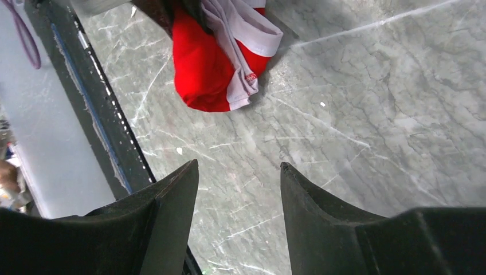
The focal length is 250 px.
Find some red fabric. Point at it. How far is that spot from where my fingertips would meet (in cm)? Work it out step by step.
Where the fingertips would meet: at (237, 167), depth ~ 14.9 cm
Red fabric: at (204, 71), depth ~ 19.3 cm
Ahead = object depth - fingertip depth = 19.3 - 14.9 = 4.4 cm
Right of the fingertips ~ -2.7 cm
Down from the fingertips ~ -6.9 cm
Distance = sqrt(ahead**2 + right**2 + down**2) = sqrt(4.4**2 + (-2.7)**2 + (-6.9)**2) = 8.6 cm
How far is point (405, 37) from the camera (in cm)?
15.8
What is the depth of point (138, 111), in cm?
33.3
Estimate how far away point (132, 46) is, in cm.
31.2
